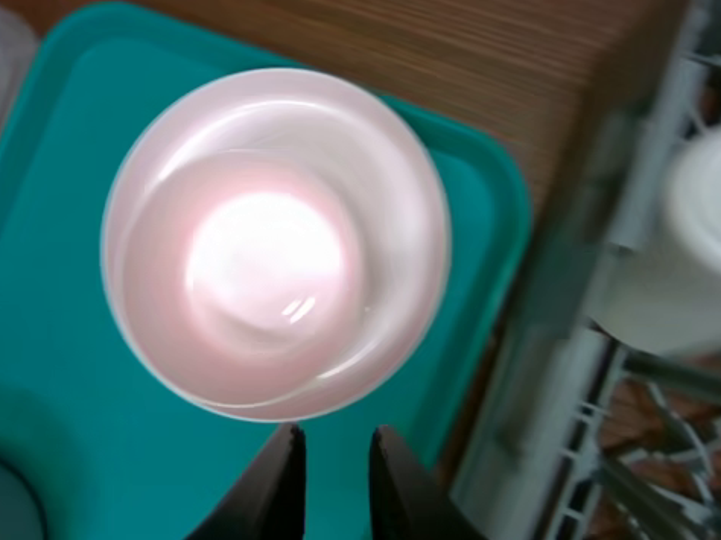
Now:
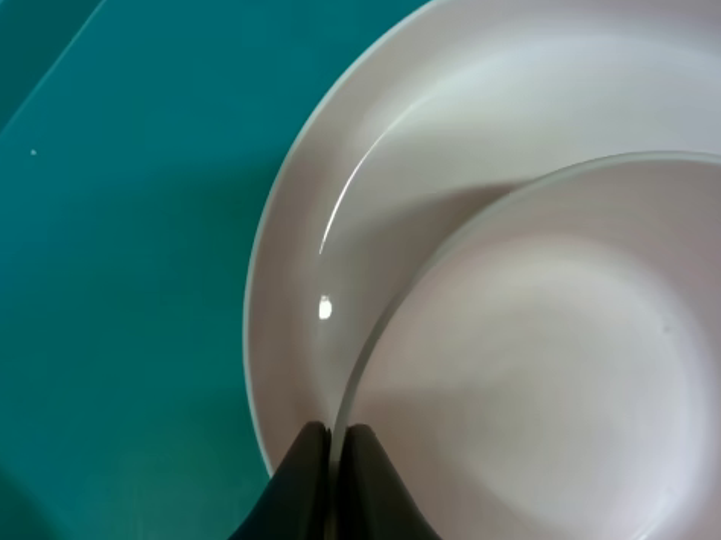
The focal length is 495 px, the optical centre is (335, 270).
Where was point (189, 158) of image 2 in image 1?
[83, 223]
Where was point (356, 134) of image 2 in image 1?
[142, 191]
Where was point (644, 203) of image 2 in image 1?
[272, 184]
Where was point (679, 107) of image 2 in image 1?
[283, 136]
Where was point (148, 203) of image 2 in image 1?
[69, 248]
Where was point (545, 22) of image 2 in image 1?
[208, 120]
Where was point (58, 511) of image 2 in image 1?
[59, 406]
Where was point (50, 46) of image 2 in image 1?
[14, 191]
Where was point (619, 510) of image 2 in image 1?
[307, 331]
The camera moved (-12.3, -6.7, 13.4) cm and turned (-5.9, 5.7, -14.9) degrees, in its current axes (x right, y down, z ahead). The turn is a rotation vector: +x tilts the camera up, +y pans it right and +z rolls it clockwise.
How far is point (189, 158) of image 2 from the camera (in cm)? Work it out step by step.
In image 1: (83, 223)
Lens distortion: small
Corrected for the turn = (83, 223) rotated by (5.9, -5.7, 14.9) degrees = (41, 92)
Parallax in x = 41 - 189 = -148 px
Pixels from centre = 41 - 335 = -294 px
Depth = (focal length × move right - pixels from centre × move ahead) / parallax = (495 × (-12.3) - (-294) × 13.4) / (-148) = (-6088.5 - (-3939.6)) / (-148) = -2148.9 / (-148) = 14.5 cm
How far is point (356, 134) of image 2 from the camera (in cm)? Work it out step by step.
In image 1: (142, 191)
Lens distortion: small
Corrected for the turn = (142, 191) rotated by (5.9, -5.7, 14.9) degrees = (113, 76)
Parallax in x = 113 - 356 = -243 px
Pixels from centre = 113 - 335 = -222 px
Depth = (focal length × move right - pixels from centre × move ahead) / parallax = (495 × (-12.3) - (-222) × 13.4) / (-243) = (-6088.5 - (-2974.8)) / (-243) = -3113.7 / (-243) = 12.8 cm
